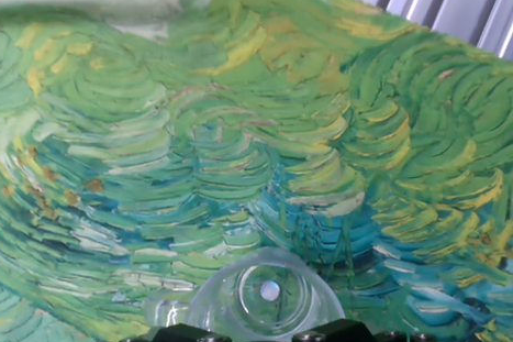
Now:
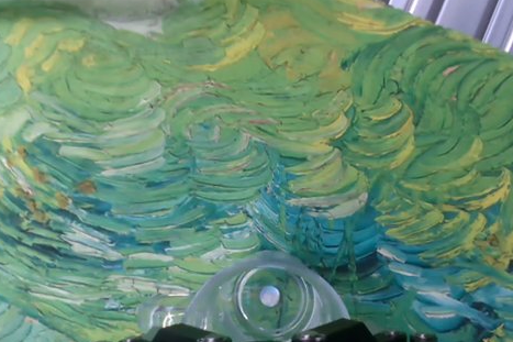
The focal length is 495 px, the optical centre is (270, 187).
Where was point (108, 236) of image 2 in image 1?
[115, 233]
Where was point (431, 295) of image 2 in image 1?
[424, 290]
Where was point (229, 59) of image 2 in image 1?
[231, 63]
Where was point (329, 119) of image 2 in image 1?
[327, 120]
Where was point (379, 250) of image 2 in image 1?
[375, 247]
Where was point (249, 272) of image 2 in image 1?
[250, 268]
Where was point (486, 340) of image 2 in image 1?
[477, 334]
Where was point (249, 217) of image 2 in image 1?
[250, 214]
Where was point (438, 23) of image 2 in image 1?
[434, 29]
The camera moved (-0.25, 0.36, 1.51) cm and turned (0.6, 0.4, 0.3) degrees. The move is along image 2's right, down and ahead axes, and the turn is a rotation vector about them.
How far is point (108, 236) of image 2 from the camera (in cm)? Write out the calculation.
Match in image 1: (115, 233)
Lens distortion: small
Corrected for the turn = (115, 233) rotated by (-0.6, -0.4, -0.3) degrees = (111, 239)
Shift in x = 111 - 108 = 3 px, too small to triangulate
Depth by eye ~ 38.9 cm
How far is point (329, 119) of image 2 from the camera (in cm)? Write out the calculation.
Match in image 1: (327, 120)
Lens distortion: small
Corrected for the turn = (327, 120) rotated by (-0.6, -0.4, -0.3) degrees = (323, 125)
Shift in x = 323 - 329 = -6 px, too small to triangulate
Depth by eye ~ 38.9 cm
